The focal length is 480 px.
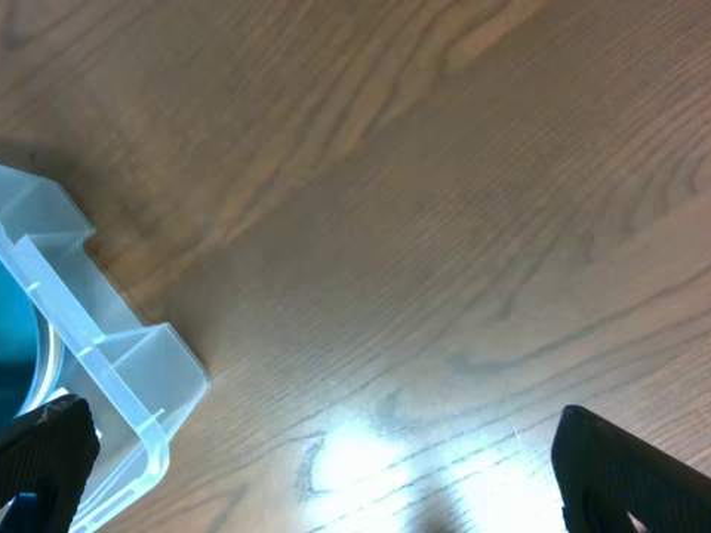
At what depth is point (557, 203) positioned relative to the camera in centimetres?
37.3

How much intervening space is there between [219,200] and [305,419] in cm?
19.7

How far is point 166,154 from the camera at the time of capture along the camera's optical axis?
391 mm

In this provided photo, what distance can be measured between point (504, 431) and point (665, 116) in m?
0.264

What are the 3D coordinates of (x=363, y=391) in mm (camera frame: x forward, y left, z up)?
(397, -6, -103)

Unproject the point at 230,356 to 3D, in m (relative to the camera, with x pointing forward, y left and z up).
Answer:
(0.403, 0.107, -0.076)

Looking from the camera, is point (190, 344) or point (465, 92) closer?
point (465, 92)

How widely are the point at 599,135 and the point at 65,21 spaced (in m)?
0.441

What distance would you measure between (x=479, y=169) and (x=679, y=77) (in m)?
0.151

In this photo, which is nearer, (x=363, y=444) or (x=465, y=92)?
(x=465, y=92)

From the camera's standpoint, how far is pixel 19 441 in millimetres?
73

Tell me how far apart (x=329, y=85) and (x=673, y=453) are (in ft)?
1.271

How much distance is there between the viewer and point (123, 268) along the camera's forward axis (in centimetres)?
40.3

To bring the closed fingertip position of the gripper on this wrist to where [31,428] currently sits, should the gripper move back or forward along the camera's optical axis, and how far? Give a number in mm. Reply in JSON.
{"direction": "back", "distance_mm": 18}

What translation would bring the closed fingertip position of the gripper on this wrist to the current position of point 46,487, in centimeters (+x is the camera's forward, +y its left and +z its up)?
(-1.5, 4.6, -0.5)

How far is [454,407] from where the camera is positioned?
393 mm

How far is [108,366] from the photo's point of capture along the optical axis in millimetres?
280

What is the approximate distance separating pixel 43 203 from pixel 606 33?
445mm

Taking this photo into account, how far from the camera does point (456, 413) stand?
0.393 m

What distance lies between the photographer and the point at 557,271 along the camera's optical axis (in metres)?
0.378

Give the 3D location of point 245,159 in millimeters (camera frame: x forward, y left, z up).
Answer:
(387, 91, 88)

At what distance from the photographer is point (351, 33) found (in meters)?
0.372

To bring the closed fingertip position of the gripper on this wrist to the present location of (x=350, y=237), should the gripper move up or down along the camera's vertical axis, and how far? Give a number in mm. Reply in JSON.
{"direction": "up", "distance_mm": 58}

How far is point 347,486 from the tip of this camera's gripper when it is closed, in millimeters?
346
